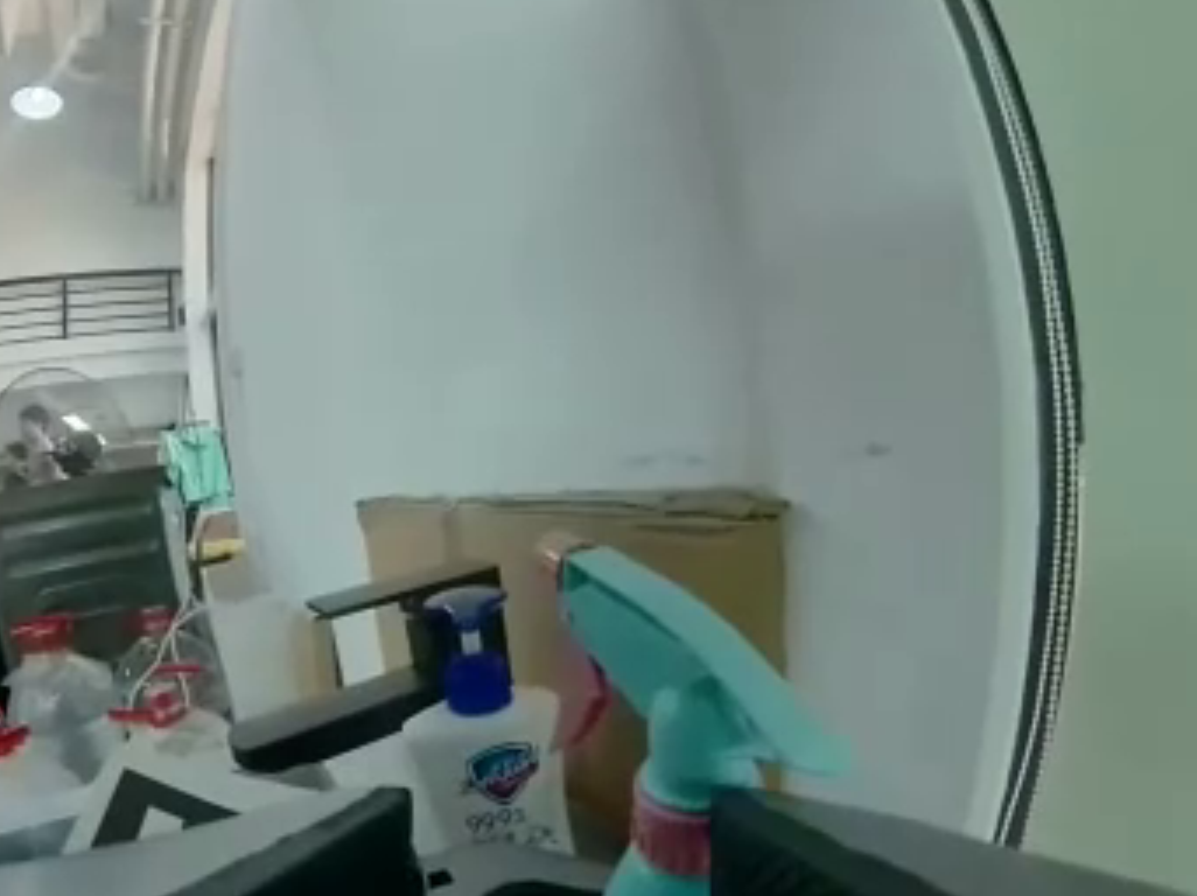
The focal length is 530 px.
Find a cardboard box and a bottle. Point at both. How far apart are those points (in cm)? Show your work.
Cardboard box: pixel (715, 540), depth ≈ 24.9 cm
Bottle: pixel (488, 771), depth ≈ 23.1 cm
Offset in the image plane ≈ 15.1 cm
Depth offset = 24.9 - 23.1 = 1.8 cm
Distance = √(offset in the image plane² + depth offset²) = √(15.1² + 1.8²) = 15.2 cm
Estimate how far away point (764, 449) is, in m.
0.24
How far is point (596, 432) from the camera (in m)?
0.34
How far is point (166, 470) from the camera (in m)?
1.20
